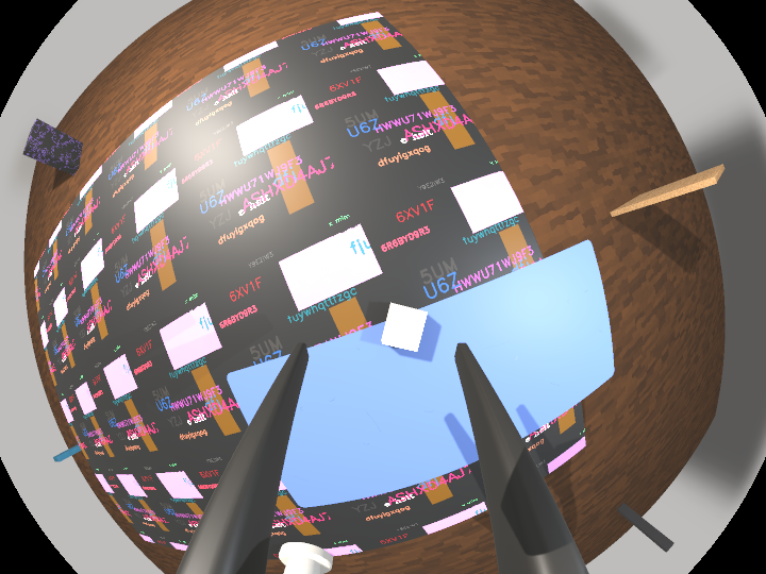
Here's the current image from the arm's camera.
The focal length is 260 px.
- I need to line up with the block. How far sideways (centimeters)? Roughly is fine. Use signs: + is left.
= -2
- Is the point at x=516, y=360 or the point at x=421, y=378 nearer my end effector?
= point at x=421, y=378
- Is the block still farther away than 23 cm along the line the tool tip is pointing? Reply YES or NO.
= NO
- how far sideways is the point at x=567, y=325 from the tool tip
(in centimeters) Roughly is fine. Use signs: + is left.
= -24
- gripper pushed 5 cm where it points... still short of the point at x=567, y=325? Reply YES or NO.
= YES
